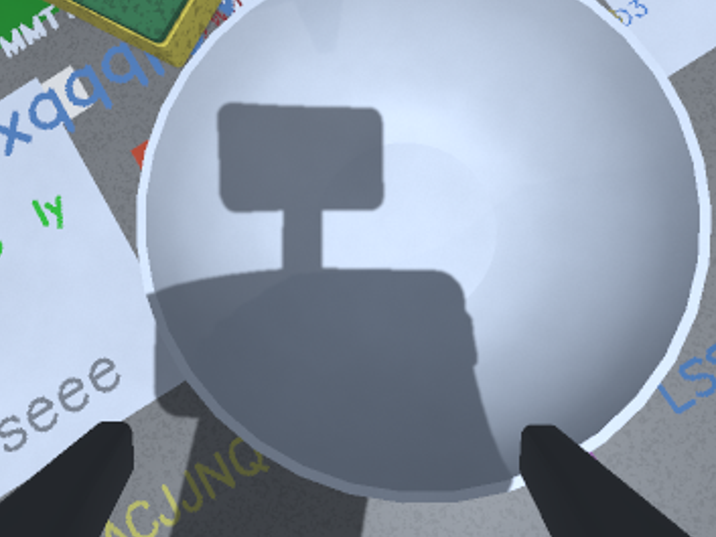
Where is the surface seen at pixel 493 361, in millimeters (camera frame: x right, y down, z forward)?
(48, 32, 223)

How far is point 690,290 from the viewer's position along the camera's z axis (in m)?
0.181

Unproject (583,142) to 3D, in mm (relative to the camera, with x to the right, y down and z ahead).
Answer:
(79, -44, 217)

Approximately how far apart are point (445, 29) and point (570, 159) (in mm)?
65

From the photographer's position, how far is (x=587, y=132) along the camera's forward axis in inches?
8.47

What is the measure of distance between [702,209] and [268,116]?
0.477 ft

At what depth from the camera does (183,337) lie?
19.1 centimetres

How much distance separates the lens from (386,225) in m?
0.239

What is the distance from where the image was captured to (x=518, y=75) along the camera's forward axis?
8.71 inches

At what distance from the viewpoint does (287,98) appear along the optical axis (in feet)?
0.744

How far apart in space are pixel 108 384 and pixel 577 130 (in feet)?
0.662

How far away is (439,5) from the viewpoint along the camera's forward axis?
8.31 inches

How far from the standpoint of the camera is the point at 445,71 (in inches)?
9.05
